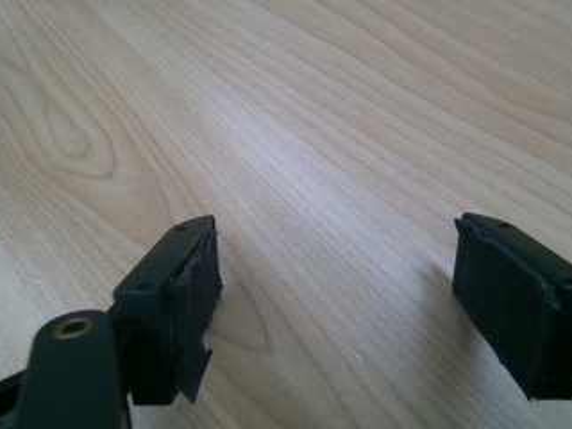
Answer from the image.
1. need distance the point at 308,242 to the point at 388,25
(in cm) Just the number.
11.0
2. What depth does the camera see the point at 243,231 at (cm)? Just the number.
11.7
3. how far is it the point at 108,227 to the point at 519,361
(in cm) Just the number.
11.0
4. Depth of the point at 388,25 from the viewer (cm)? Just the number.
16.5
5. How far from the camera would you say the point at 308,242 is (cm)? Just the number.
11.4
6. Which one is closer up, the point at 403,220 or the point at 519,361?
point at 519,361
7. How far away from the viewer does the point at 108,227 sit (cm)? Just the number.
11.9
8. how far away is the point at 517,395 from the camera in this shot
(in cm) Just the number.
9.1
